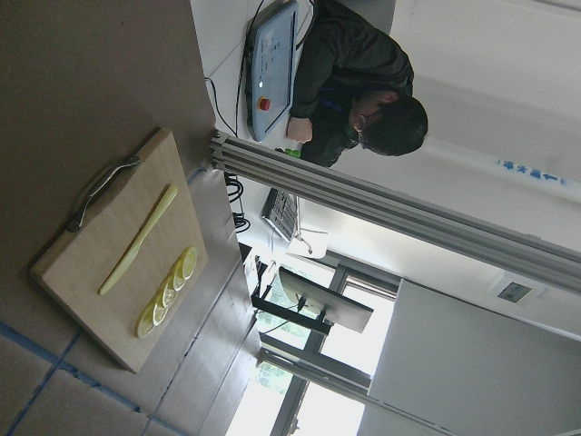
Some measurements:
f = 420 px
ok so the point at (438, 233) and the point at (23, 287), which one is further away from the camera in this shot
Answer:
the point at (438, 233)
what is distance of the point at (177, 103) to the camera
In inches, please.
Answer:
21.2 inches
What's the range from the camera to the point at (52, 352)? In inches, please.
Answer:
17.9 inches
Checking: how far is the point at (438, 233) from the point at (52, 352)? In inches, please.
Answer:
19.8 inches
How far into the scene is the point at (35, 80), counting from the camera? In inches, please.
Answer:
14.2 inches
